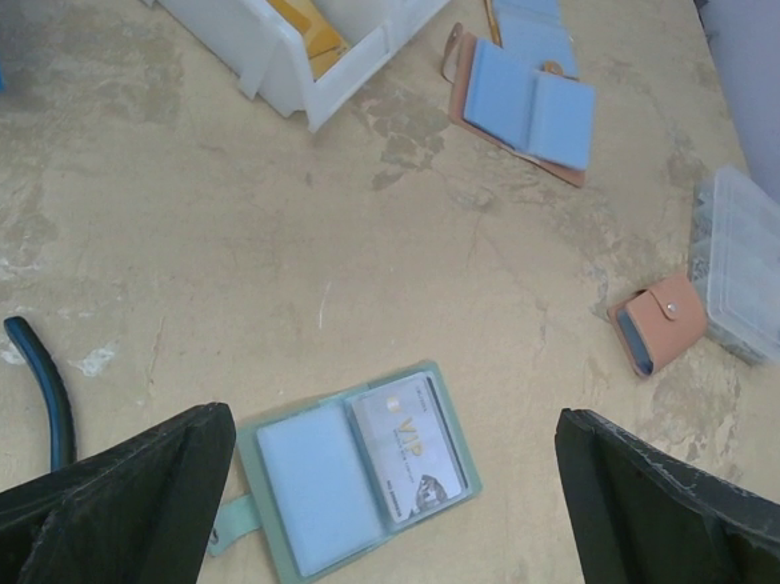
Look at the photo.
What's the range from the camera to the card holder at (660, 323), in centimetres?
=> 54.8
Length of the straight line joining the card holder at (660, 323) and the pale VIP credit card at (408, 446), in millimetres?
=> 293
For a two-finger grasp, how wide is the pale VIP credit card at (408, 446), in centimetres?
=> 5.9
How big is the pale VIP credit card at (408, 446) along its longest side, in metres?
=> 0.092
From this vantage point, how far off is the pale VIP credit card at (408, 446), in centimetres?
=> 39.9
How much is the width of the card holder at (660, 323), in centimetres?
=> 7.3
